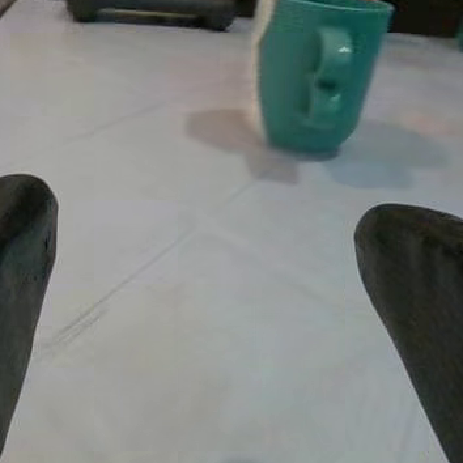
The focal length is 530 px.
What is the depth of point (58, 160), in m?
0.30
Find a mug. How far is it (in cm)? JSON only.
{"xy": [325, 34], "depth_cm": 28.4}
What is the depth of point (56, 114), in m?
0.36
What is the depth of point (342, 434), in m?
0.16
